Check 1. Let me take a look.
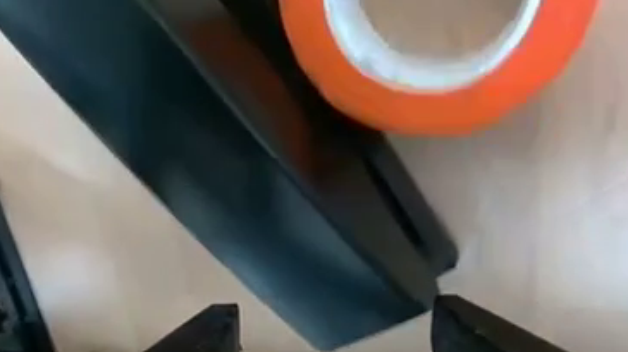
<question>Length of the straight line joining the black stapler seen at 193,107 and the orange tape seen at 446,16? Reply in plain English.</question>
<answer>About 64 mm, straight-line.</answer>
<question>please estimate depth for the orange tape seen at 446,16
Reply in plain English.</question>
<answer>It's 133 mm away.</answer>
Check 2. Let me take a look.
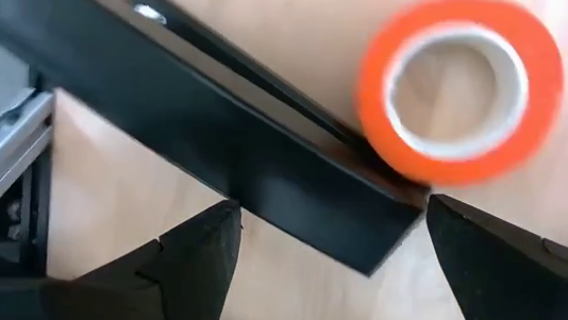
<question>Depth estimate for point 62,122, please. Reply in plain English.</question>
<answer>I'd say 188 mm.</answer>
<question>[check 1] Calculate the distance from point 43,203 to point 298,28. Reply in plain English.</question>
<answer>Around 127 mm.</answer>
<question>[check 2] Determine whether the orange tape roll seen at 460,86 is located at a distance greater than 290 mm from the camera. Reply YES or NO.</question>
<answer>NO</answer>
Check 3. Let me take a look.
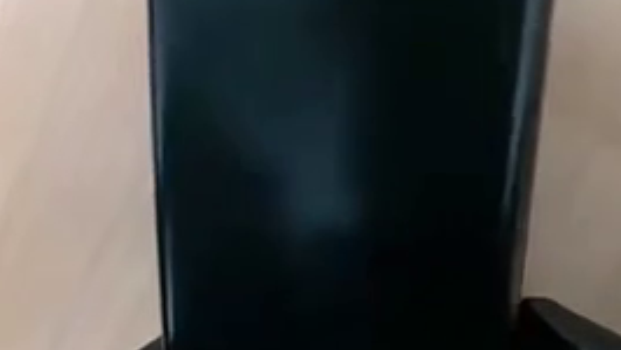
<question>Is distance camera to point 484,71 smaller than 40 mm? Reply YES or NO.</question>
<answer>NO</answer>
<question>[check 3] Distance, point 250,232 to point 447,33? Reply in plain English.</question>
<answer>About 26 mm, straight-line.</answer>
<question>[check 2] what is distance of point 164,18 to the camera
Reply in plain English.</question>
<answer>It's 147 mm away.</answer>
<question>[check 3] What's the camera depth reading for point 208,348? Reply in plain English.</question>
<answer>Close to 76 mm.</answer>
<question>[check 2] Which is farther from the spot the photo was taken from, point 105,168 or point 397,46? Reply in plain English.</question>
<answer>Point 105,168 is the more distant one.</answer>
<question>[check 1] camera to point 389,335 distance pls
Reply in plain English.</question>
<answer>166 mm from the camera.</answer>
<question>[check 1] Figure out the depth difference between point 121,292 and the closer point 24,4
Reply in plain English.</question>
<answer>Close to 91 mm.</answer>
